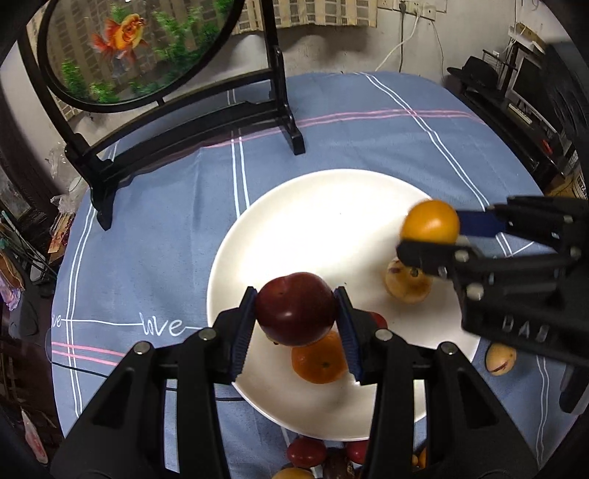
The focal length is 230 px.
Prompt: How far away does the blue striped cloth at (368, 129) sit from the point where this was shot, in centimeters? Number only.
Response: 30.8

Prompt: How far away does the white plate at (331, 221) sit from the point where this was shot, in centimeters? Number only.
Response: 23.0

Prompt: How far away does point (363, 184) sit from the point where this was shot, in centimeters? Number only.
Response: 23.0

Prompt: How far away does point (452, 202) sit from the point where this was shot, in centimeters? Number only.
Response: 23.2

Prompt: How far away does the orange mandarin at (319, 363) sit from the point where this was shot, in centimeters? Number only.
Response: 14.2

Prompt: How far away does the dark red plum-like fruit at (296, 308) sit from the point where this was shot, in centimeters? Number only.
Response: 9.8

